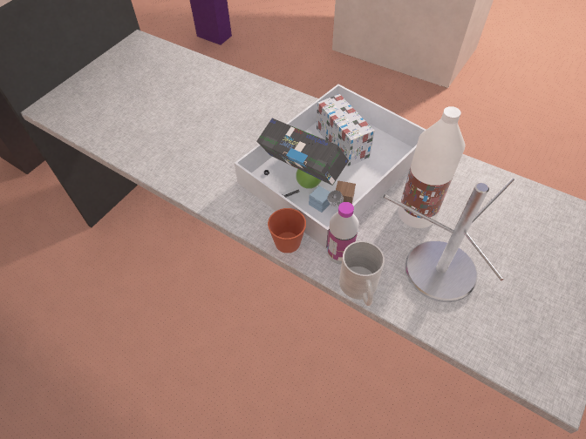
How far into the scene is the box at 344,128, counting from the camera?
I'd estimate 1143 millimeters.

How far into the scene is the mug at 361,264, counting from the camera?
I'd estimate 1012 millimeters.

How far into the scene is the cube at 319,199, counting from the camera?
I'd estimate 1085 millimeters.

